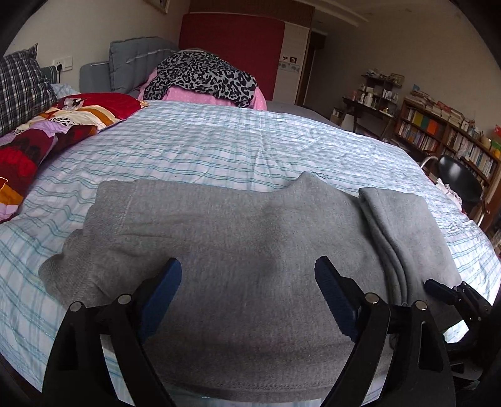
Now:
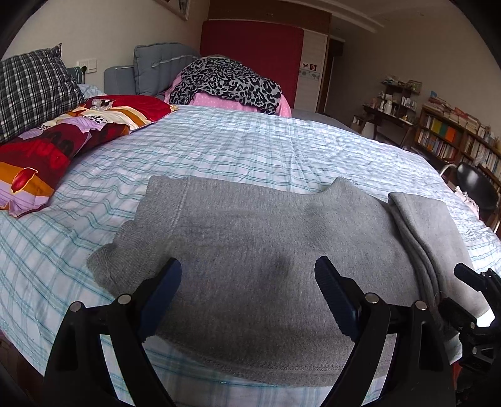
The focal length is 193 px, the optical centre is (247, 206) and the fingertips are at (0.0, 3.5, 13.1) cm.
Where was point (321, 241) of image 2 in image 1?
[271, 246]
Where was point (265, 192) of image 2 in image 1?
[217, 192]
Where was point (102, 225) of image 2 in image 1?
[62, 232]
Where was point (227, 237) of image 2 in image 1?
[163, 246]
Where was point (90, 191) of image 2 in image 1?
[55, 197]
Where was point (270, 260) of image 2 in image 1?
[206, 271]
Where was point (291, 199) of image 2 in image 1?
[248, 198]
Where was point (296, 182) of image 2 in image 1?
[259, 179]
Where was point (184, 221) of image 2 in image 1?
[127, 228]
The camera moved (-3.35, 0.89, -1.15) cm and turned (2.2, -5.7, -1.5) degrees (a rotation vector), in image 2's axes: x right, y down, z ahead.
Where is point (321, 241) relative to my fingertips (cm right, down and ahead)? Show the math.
Same point in image 1: (271, 246)
Lens distortion: too large to triangulate
Depth ≈ 18.8 cm
Right of the camera ≈ 7.6 cm
Down from the camera ≈ 3.6 cm
Offset = (right, down, depth) - fingertips = (7.6, 3.6, 18.8) - (0.0, 3.5, 13.1) = (7.6, 0.1, 5.7) cm
Between the fingers? no
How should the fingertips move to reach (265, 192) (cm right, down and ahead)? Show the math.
Same point in image 1: (217, 192)
Lens distortion: small
Without the rotation = (217, 192) rotated by (-2.2, 5.7, 1.5) degrees = (237, 199)
Shift in x = 237 - 265 = -28 px
Pixels from centre = 237 - 247 = -10 px
Depth = (focal length · move right - pixels from centre · move ahead) / shift = (193 · (-3.35) - (-10) · (-1.15)) / (-28) = (-646.55 - 11.5) / (-28) = -658.05 / (-28) = 23.5 cm
Right of the camera = (x - centre x) · depth / focal length = (265 - 247) · 23.5 / 193 = 2.2 cm
Down from the camera = (y - centre y) · depth / focal length = (192 - 206) · 23.5 / 193 = -1.7 cm
Offset = (right, down, depth) - fingertips = (2.2, -1.7, 23.5) - (0.0, 3.5, 13.1) = (2.2, -5.2, 10.4) cm
Between the fingers? no
